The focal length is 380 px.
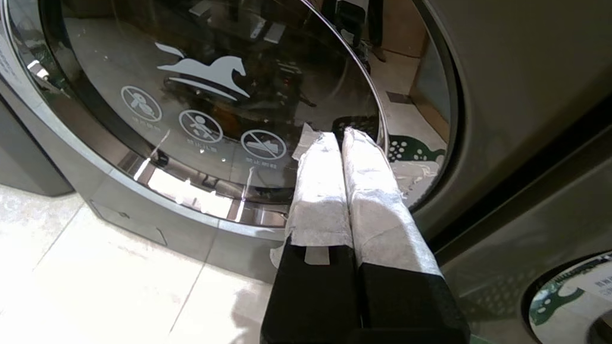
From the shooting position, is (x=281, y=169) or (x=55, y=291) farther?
(x=55, y=291)

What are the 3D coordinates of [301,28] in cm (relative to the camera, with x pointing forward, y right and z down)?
(29.1, -0.4, -11.1)

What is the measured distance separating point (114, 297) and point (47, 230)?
238 mm

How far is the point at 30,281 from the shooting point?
85.7 cm

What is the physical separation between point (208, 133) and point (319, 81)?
18.0 cm

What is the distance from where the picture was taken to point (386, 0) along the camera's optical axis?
0.242 metres

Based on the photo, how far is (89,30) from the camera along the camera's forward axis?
37.3 cm

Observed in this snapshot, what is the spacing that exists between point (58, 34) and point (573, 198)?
21.25 inches

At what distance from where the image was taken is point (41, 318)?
2.703 feet

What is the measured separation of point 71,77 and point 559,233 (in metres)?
0.577

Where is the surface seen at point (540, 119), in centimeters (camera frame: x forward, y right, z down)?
(29.5, 18.3, -4.1)

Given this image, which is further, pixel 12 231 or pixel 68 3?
pixel 12 231

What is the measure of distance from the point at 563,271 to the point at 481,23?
0.352 metres

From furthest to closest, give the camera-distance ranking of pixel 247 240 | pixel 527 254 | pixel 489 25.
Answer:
pixel 247 240, pixel 527 254, pixel 489 25

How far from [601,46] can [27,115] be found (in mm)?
687

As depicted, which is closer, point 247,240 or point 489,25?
point 489,25

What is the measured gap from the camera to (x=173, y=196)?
2.018ft

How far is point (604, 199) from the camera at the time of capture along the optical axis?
13.63 inches

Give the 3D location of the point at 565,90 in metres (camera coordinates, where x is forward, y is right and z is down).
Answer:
(0.265, 0.183, -0.057)

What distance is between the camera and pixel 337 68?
1.032 feet

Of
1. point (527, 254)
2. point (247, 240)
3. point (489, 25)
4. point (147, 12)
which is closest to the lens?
point (489, 25)

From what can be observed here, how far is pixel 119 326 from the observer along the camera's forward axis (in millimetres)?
841

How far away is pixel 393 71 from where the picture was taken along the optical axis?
0.293 metres
